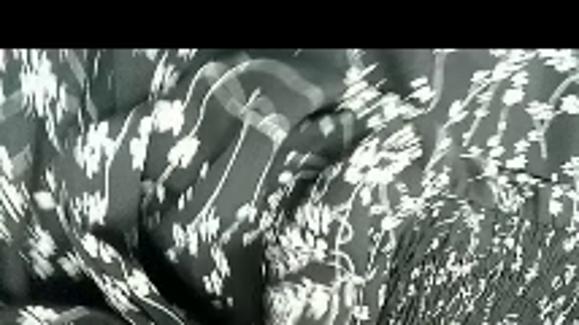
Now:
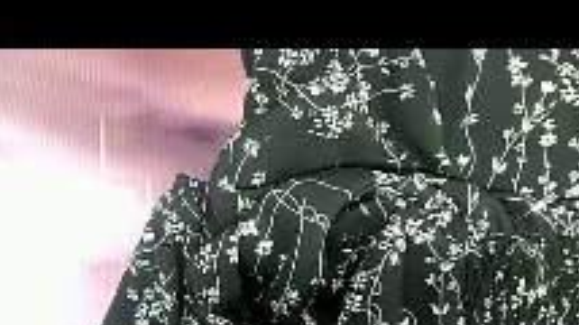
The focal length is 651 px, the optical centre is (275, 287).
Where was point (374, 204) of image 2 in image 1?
[338, 121]
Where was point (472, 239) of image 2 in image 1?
[423, 195]
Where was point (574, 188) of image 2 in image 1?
[517, 159]
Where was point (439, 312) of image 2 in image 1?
[366, 277]
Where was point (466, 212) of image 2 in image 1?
[428, 160]
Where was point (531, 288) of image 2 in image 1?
[458, 263]
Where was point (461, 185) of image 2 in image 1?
[430, 125]
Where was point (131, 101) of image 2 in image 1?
out of view
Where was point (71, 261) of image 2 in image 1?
out of view
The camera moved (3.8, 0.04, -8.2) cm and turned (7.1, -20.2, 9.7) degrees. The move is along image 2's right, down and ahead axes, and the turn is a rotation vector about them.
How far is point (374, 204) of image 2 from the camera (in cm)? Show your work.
In image 1: (338, 121)
Lens distortion: small
With the camera's turn undone = (338, 121) rotated by (-7.1, 20.2, -9.7) degrees = (557, 164)
Shift in x = 557 - 374 = 183 px
Pixels from centre = 557 - 275 = 282 px
Depth = (focal length × move right - pixels from centre × move ahead) / shift = (651 × 3.8 - 282 × (-8.2)) / 183 = (2473.8 - (-2312.4)) / 183 = 4786.2 / 183 = 26.2 cm
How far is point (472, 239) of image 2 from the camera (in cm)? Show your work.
In image 1: (423, 195)
Lens distortion: small
With the camera's turn undone = (423, 195) rotated by (-7.1, 20.2, -9.7) degrees = (678, 221)
Shift in x = 678 - 472 = 206 px
Pixels from centre = 678 - 275 = 403 px
Depth = (focal length × move right - pixels from centre × move ahead) / shift = (651 × 3.8 - 403 × (-8.2)) / 206 = (2473.8 - (-3304.6)) / 206 = 5778.4 / 206 = 28.1 cm
